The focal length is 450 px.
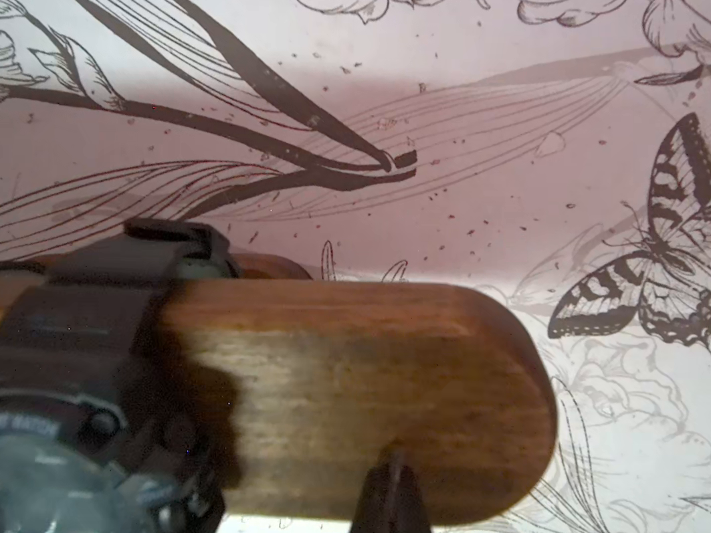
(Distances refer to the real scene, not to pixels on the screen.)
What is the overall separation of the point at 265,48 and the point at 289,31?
0.011 m

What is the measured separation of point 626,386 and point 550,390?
0.101 meters

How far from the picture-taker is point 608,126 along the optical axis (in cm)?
15.9

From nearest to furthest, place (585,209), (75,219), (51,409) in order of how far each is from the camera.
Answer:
(51,409), (585,209), (75,219)

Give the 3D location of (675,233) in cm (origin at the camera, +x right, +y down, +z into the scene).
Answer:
(11.9, -1.2, 15.9)

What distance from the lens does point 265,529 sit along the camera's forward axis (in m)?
0.193

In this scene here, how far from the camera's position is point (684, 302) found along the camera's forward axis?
0.160 m

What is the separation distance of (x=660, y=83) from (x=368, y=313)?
14.8 centimetres

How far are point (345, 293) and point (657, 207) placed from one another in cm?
13.4

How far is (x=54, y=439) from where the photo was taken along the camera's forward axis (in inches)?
3.28

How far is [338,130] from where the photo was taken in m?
0.175

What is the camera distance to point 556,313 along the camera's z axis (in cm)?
16.8

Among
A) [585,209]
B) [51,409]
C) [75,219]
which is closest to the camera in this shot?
[51,409]

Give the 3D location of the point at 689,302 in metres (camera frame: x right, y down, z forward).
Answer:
(0.124, 0.012, 0.160)

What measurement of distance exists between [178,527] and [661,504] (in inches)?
6.76

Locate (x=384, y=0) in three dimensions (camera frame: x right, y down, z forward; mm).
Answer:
(12, -96, 169)

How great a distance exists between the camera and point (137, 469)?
0.280 feet

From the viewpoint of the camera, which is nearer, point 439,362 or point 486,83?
point 439,362

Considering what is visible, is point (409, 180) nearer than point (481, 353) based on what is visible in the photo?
No

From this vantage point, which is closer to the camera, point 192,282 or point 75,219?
point 192,282

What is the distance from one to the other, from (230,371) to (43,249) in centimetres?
15.1

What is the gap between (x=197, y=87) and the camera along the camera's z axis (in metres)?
0.183

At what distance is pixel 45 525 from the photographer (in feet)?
0.306
